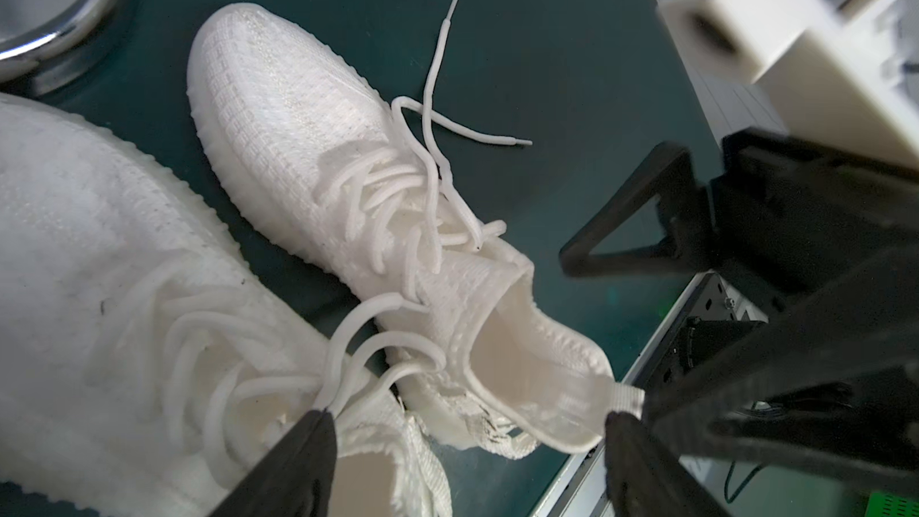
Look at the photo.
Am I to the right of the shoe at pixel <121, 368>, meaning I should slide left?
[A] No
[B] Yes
B
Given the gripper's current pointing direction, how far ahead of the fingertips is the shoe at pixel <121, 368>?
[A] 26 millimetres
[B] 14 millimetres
A
